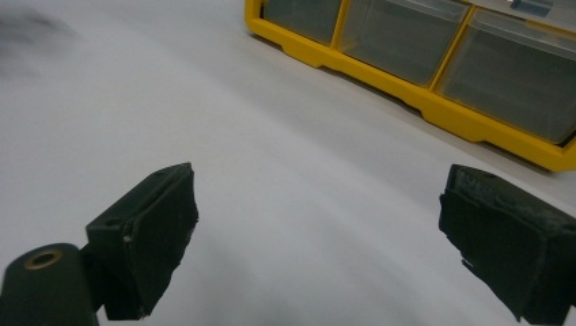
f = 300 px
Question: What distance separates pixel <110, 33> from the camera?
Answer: 13.8 inches

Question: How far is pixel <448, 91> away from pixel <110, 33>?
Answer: 15.1 inches

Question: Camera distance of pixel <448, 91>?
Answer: 11.3 inches

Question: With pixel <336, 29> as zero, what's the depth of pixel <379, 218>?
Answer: -5.2 inches

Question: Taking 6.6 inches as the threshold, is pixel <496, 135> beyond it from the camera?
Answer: yep

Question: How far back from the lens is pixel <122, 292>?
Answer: 2.5 inches

